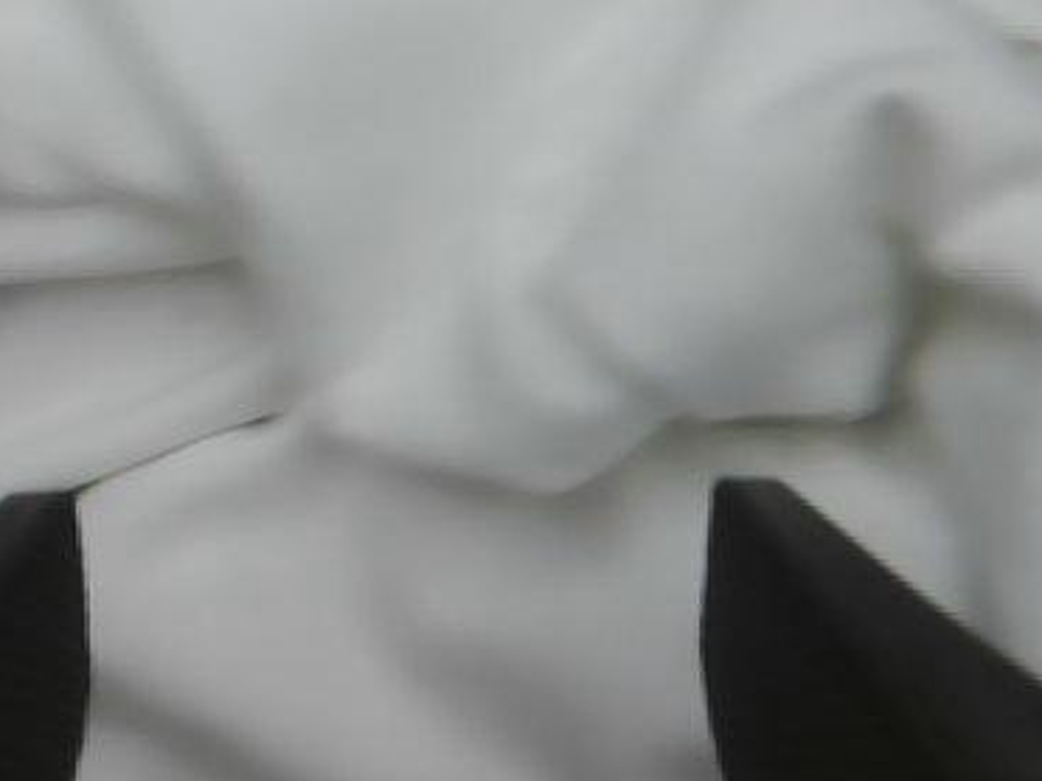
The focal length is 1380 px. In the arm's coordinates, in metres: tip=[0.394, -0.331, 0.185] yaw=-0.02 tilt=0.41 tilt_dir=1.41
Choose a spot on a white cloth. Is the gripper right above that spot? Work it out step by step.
White cloth: at (585, 66)
Where the gripper would land: (357, 452)
Offset right in the image ~ 0.031 m
Offset up in the image ~ 0.055 m
Image right, in the arm's axes = (cos(yaw), sin(yaw)) = (cos(-0.02), sin(-0.02)) = (1.000, -0.020)
Image up, in the arm's axes = (-sin(yaw), cos(yaw)) = (0.020, 1.000)
Move = offset right * image right + offset up * image up = 0.031 * (1.000, -0.020) + 0.055 * (0.020, 1.000) = (0.032, 0.054) m
Target = tip + move = (0.394, -0.331) + (0.032, 0.054) = (0.426, -0.277) m
Distance to move = sqrt(0.032**2 + 0.054**2) = 0.063 m
Lined up (within 0.02 m)? 0.063 >= 0.02, so no
